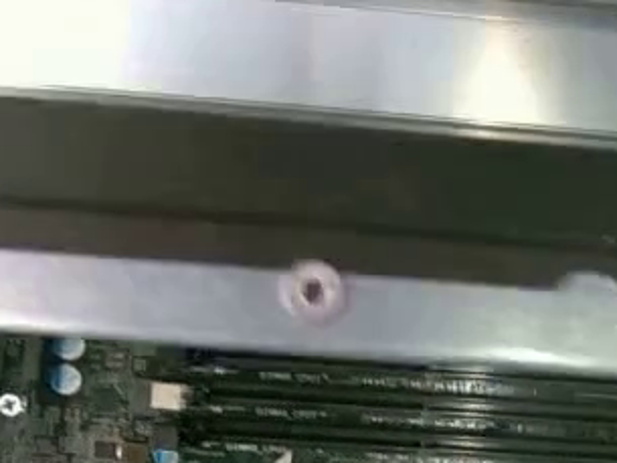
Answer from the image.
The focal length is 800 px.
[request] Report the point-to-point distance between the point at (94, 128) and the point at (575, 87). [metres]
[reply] roughly 0.227m
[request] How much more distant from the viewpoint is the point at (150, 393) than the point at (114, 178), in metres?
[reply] roughly 0.148m
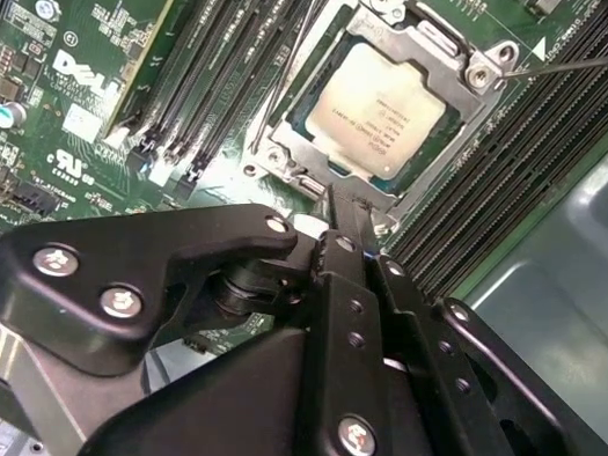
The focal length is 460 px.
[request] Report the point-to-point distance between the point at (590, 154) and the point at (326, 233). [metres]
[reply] roughly 0.137m
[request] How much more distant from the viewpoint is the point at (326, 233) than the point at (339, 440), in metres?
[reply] roughly 0.066m
